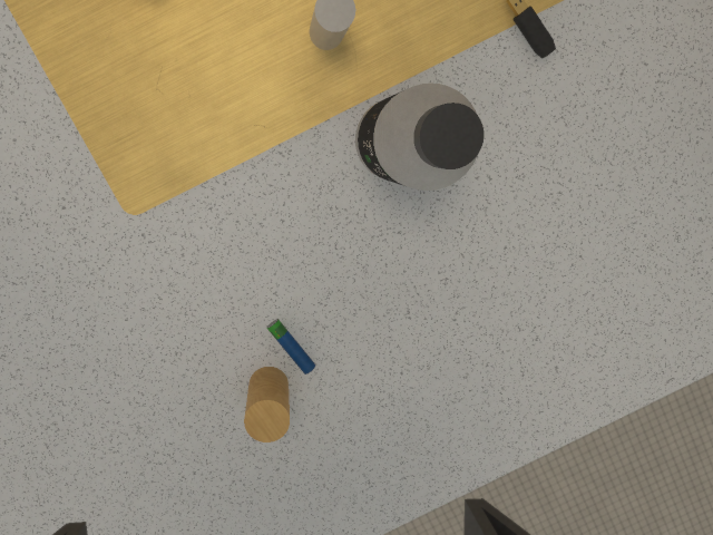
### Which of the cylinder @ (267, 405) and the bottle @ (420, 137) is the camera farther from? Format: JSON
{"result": "cylinder"}

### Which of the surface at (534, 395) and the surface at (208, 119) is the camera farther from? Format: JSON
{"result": "surface at (534, 395)"}

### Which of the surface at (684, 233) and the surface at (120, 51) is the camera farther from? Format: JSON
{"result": "surface at (684, 233)"}

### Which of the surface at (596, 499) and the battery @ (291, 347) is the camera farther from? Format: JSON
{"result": "surface at (596, 499)"}

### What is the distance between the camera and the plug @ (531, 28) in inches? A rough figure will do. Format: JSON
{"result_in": 16}

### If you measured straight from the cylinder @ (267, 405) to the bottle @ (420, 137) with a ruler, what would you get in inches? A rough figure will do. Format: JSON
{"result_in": 8}

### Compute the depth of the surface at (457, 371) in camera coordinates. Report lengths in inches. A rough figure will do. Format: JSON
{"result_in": 18}

